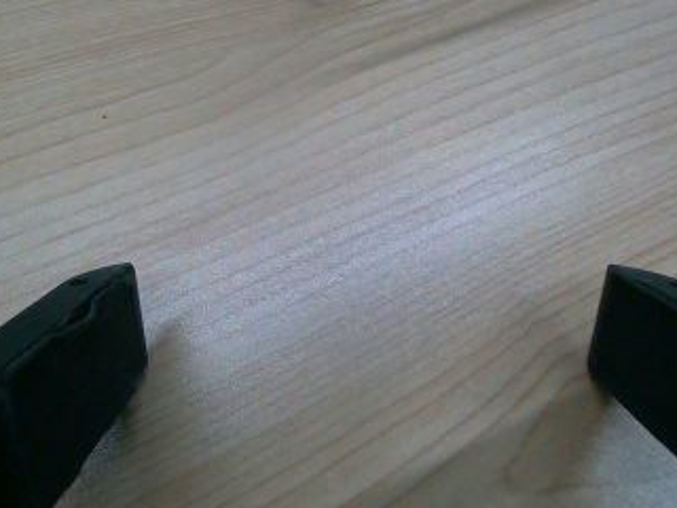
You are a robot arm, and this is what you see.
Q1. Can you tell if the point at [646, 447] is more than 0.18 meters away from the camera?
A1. No.

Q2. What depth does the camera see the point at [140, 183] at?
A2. 0.115 meters.

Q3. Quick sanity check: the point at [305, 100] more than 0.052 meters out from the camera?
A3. Yes.

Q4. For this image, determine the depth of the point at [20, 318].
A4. 0.063 meters.

